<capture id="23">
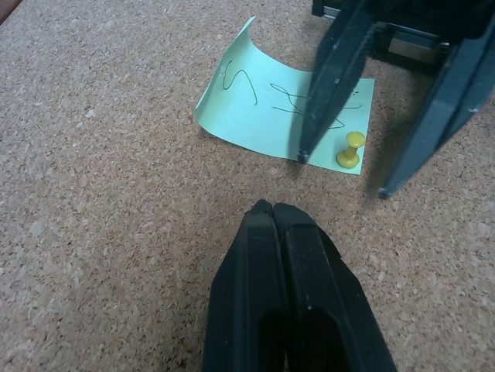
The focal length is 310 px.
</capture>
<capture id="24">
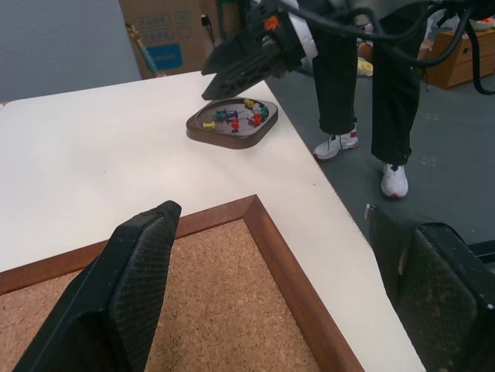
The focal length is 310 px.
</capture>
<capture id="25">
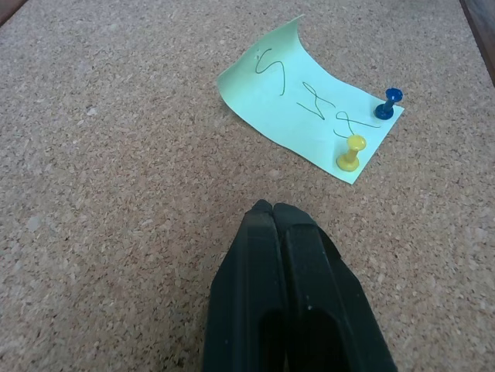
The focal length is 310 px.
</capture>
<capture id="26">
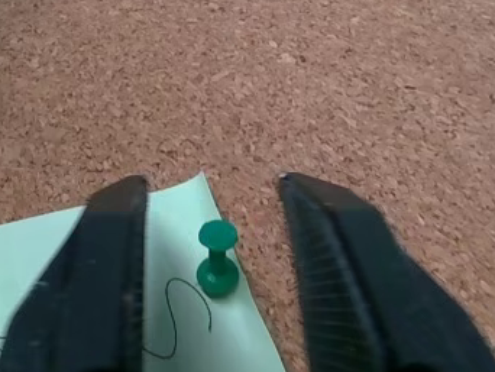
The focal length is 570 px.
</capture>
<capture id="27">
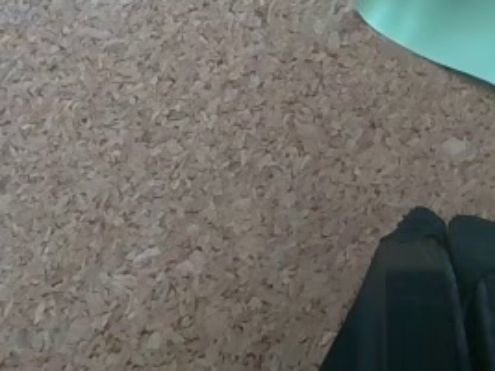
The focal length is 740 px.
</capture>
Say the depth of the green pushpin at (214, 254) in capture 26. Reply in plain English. It's about 0.103 m away.
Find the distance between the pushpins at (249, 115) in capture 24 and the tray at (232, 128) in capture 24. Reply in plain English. Roughly 0.030 m in a straight line.
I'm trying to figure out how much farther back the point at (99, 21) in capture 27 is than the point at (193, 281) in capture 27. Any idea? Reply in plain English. Roughly 0.030 m farther from the camera.
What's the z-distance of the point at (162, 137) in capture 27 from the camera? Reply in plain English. Maybe 0.122 m.
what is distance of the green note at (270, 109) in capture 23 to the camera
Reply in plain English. Roughly 0.132 m.
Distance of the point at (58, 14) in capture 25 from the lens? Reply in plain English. It's roughly 0.177 m from the lens.
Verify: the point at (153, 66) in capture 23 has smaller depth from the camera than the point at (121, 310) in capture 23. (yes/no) No.
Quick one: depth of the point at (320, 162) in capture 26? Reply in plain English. Its depth is about 0.131 m.
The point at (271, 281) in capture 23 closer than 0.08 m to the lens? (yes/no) Yes.
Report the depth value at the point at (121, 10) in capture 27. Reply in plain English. About 0.138 m.
